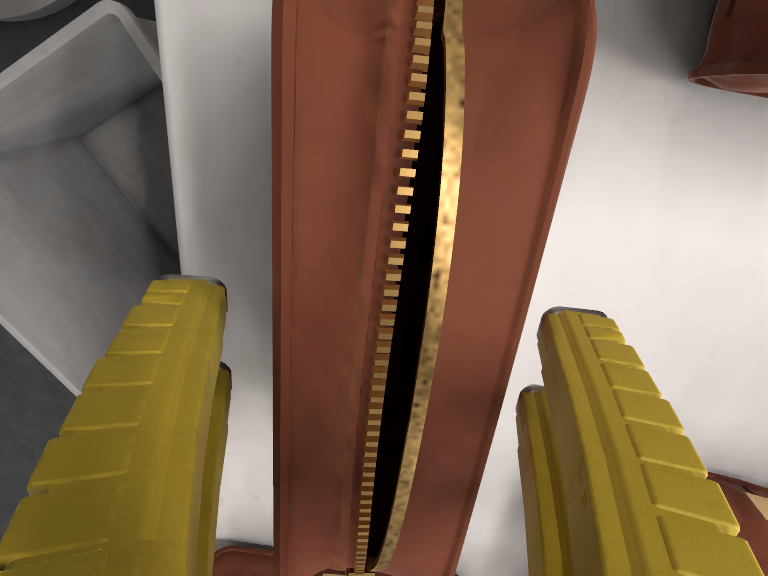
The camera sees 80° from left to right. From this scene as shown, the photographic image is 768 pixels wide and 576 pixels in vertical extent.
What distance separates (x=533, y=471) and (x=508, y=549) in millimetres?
245

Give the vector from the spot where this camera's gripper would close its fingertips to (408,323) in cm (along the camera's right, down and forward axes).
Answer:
(1.4, -0.3, 9.1)

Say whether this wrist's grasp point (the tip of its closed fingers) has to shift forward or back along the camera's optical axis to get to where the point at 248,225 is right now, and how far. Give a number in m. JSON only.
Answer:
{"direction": "forward", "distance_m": 0.070}

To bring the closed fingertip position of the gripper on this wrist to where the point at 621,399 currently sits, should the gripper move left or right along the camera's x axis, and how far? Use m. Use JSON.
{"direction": "right", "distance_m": 0.052}

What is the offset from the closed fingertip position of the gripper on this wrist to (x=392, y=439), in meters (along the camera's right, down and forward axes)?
(0.005, 0.054, 0.083)

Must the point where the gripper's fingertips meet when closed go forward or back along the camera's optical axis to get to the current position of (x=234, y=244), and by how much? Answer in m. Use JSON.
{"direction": "forward", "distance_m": 0.074}

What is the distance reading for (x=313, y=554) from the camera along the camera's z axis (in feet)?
0.45

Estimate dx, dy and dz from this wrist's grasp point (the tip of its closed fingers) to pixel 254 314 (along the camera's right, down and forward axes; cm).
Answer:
(-6.6, -0.8, 9.0)

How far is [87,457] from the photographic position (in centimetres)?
7.1

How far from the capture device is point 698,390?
0.26 meters

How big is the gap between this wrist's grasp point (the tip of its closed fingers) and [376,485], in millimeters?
88

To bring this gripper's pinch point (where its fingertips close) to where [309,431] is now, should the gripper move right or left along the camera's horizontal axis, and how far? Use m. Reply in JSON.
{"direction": "left", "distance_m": 0.017}

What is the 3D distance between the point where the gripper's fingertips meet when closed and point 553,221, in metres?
0.12

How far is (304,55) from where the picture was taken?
7.9 cm

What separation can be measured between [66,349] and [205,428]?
2.391 feet

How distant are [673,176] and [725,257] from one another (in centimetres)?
5.4

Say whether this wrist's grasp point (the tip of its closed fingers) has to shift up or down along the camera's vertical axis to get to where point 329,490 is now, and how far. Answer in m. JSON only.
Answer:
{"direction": "down", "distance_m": 0.032}

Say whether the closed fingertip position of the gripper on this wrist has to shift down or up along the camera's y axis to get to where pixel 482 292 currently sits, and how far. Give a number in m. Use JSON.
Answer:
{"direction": "up", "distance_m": 0.021}

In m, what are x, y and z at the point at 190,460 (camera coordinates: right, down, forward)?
(-0.032, 0.028, 0.075)

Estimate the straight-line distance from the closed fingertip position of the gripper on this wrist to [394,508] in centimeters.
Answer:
4.4
